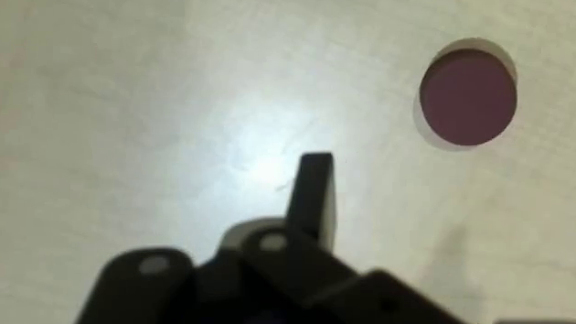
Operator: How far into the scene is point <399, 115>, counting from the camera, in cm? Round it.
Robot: Its depth is about 28 centimeters.
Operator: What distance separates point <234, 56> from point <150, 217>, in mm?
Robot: I get 85 millimeters.
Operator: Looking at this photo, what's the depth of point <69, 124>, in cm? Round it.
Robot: 30 centimeters from the camera.
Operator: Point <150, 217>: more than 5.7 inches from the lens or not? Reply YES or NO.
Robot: YES
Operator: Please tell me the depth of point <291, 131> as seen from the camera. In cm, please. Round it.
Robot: Close to 29 centimeters.
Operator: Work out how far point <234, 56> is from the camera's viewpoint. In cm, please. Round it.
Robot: About 28 centimeters from the camera.
